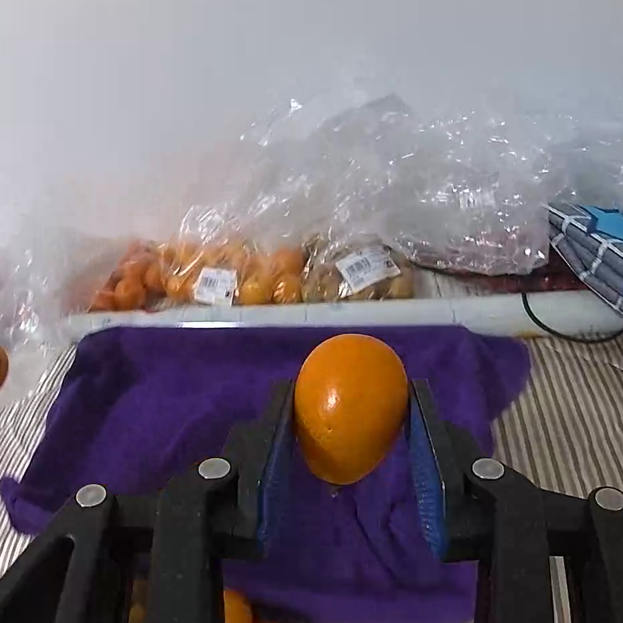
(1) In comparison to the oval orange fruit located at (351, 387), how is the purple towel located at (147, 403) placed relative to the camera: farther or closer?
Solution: Farther
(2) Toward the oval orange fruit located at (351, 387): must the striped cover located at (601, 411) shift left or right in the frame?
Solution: Left
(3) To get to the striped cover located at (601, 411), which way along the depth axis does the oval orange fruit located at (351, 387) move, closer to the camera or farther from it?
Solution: Farther
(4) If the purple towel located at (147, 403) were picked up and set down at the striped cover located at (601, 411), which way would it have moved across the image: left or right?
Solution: Right
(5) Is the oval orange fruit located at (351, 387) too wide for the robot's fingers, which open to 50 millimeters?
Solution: No
